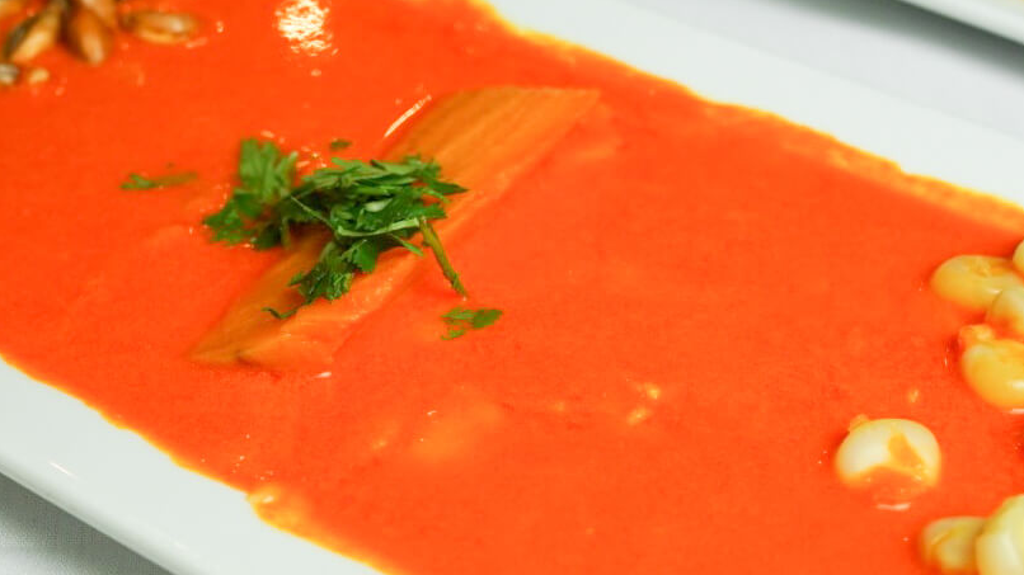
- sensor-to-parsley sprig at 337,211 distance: 14.8 inches
